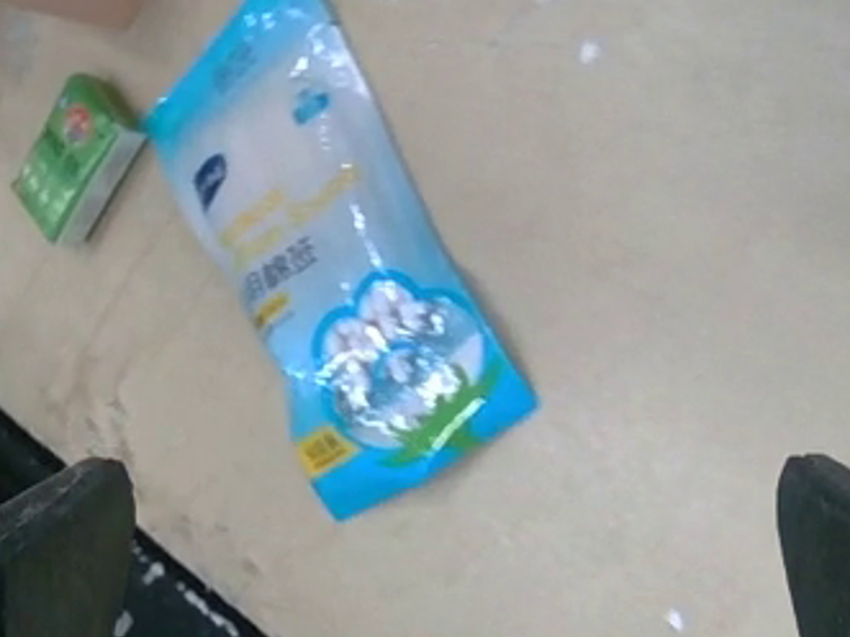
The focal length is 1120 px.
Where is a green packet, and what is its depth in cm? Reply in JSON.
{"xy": [86, 150], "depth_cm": 41.2}
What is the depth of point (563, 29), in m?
0.327
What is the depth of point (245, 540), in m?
0.408
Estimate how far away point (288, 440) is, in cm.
39.4
